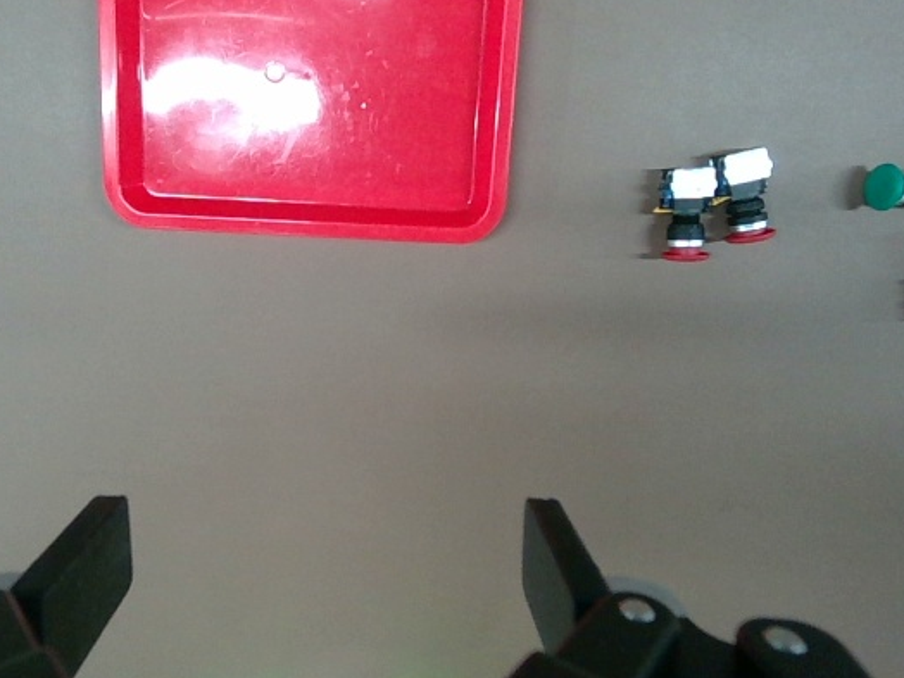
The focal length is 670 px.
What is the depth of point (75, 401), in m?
0.630
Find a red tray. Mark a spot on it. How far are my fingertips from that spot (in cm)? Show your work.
Where the fingertips would meet: at (327, 539), depth ≈ 16.4 cm
Red tray: at (314, 219), depth ≈ 56.7 cm
Ahead = object depth − fingertip depth = 56.7 − 16.4 = 40.3 cm
Right of the fingertips ≈ -3.6 cm
Down from the fingertips ≈ -11.9 cm
Straight-line distance = √(ahead² + right² + down²) = √(40.3² + (-3.6)² + (-11.9)²) = 42.2 cm
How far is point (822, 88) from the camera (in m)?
0.551
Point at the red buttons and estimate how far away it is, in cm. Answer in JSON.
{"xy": [690, 207], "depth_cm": 54.6}
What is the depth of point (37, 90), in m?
0.570
